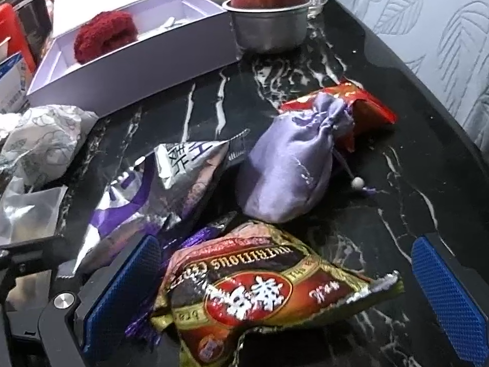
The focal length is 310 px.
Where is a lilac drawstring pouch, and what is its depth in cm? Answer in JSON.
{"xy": [293, 167], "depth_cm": 14.1}
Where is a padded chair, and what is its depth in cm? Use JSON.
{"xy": [468, 12], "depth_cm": 32.4}
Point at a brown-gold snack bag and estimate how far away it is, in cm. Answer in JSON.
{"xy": [253, 297], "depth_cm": 8.3}
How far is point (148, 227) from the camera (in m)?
0.136
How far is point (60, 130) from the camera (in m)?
0.184
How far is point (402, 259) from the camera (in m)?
0.142
